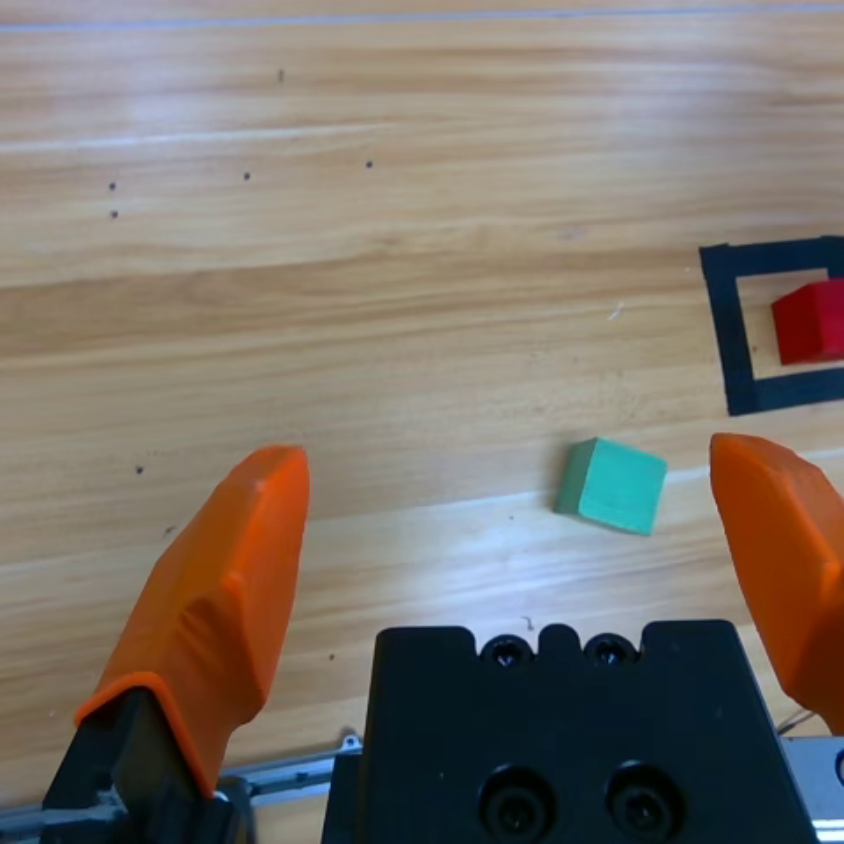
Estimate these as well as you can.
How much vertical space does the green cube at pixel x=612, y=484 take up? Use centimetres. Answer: about 4.1cm
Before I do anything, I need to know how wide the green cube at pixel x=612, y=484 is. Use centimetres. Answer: about 4.9cm
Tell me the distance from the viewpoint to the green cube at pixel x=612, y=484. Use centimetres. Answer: about 34.5cm
